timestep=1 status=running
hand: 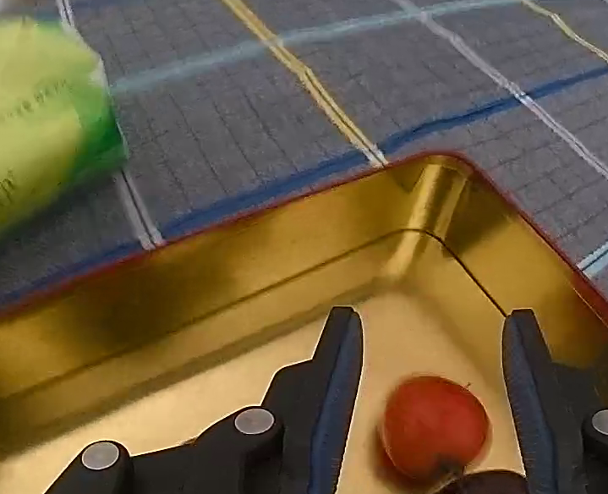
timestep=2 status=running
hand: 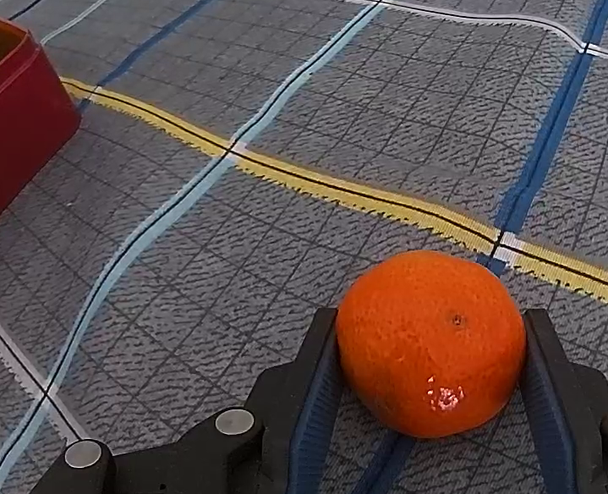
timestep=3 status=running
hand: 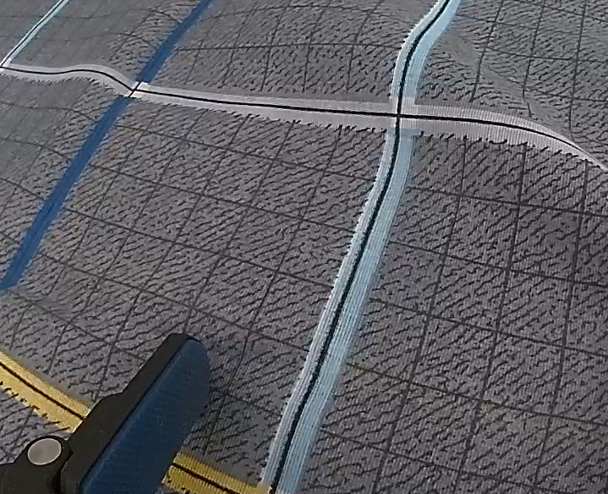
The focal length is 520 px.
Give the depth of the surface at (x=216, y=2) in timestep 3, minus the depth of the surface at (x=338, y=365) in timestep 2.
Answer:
3.7in.
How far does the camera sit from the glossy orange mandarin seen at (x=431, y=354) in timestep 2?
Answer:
About 3.8in.
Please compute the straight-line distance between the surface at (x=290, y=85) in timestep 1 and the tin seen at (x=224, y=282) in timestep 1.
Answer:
About 5.4in.
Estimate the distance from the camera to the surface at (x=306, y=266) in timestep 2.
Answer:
About 6.0in.
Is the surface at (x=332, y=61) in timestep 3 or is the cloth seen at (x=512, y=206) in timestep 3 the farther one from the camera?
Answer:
The surface at (x=332, y=61) in timestep 3.
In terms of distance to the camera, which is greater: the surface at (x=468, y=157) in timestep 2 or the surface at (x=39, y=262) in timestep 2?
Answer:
The surface at (x=39, y=262) in timestep 2.
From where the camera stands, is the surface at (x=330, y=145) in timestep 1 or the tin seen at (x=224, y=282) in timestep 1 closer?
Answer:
The tin seen at (x=224, y=282) in timestep 1.
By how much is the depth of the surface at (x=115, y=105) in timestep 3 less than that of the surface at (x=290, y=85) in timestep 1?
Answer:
3.6in.
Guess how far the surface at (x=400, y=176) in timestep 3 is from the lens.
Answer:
About 5.4in.
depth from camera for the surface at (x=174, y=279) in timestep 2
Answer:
About 6.4in.
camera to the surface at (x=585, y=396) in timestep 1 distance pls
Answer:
About 3.1in.
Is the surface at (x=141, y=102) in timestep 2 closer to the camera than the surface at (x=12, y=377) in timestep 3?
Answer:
No.
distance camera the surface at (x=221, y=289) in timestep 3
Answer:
About 5.2in.
